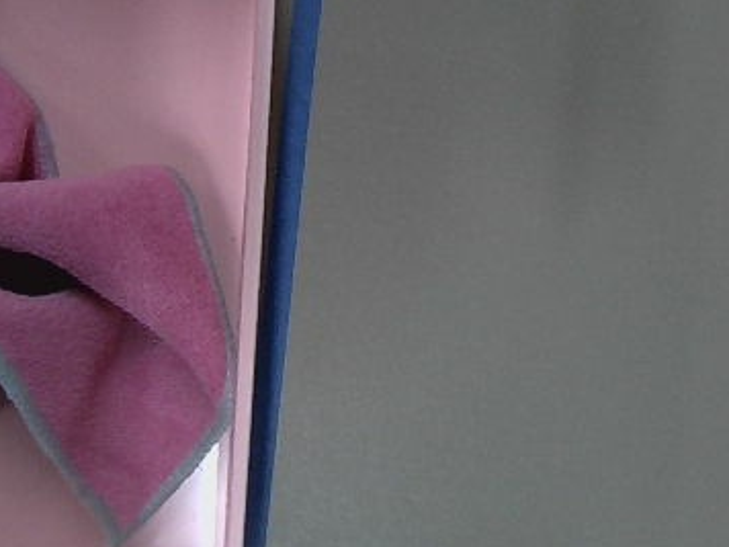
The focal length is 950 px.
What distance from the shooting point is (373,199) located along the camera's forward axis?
1.143 feet

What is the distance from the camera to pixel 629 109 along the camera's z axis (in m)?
0.349

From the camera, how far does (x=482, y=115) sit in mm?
347

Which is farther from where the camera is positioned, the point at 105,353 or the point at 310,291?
the point at 310,291

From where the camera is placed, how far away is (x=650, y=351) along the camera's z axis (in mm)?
358

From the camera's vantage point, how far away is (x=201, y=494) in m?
0.354

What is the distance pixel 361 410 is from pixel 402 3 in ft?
0.494

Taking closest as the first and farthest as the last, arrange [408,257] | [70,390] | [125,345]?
[70,390] → [125,345] → [408,257]

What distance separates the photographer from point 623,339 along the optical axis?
35.7 cm

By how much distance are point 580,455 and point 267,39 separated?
0.205m

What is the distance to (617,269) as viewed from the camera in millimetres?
355

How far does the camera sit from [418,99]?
1.132 ft

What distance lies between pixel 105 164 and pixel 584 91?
0.176 m

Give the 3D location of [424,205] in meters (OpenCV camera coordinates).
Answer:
(0.022, -0.025, 0.349)

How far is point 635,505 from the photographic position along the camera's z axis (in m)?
0.364

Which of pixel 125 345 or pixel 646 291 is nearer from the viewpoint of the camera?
pixel 125 345

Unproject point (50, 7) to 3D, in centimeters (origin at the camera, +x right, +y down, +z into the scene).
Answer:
(-11.0, -9.3, 33.4)

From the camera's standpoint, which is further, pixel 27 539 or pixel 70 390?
pixel 27 539

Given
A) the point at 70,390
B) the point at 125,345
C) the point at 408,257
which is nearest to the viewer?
the point at 70,390

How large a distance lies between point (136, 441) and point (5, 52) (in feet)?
0.471

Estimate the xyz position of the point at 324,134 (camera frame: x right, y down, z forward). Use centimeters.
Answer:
(-1.4, -5.1, 34.5)

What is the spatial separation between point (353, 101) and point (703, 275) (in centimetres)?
14.8

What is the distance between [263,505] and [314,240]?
4.00 inches
